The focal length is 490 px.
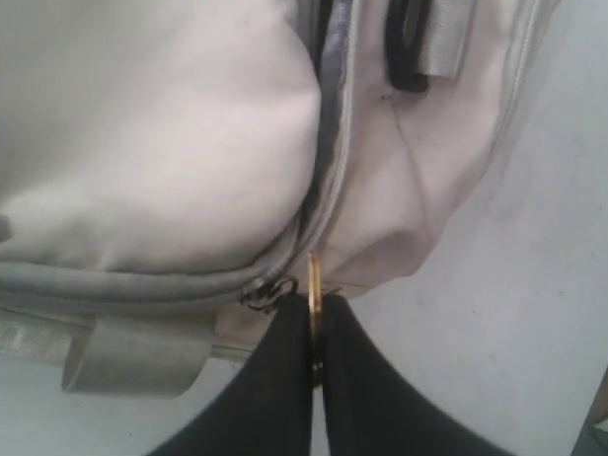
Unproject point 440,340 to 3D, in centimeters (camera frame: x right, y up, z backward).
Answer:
(9.7, -7.9, -35.0)

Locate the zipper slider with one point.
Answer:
(267, 290)

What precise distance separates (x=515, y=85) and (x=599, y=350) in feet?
0.980

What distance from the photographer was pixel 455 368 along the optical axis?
13.93 inches

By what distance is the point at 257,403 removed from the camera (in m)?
0.075

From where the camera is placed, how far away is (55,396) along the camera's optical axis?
278 millimetres

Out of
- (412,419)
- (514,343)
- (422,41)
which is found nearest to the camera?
(412,419)

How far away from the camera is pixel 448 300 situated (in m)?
0.350

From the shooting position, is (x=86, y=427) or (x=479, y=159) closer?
(x=479, y=159)

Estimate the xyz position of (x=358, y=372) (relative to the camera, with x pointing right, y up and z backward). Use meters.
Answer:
(0.009, -0.024, -0.083)

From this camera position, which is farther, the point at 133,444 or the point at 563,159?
the point at 563,159

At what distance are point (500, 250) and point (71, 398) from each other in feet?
0.970

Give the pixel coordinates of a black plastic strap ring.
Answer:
[407, 38]

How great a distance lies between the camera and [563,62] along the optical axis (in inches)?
14.18

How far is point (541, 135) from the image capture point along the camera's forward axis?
1.181ft

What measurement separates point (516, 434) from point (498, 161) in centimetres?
20.2

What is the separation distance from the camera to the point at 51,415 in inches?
10.96

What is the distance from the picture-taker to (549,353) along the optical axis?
0.374m

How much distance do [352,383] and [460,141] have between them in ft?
0.409
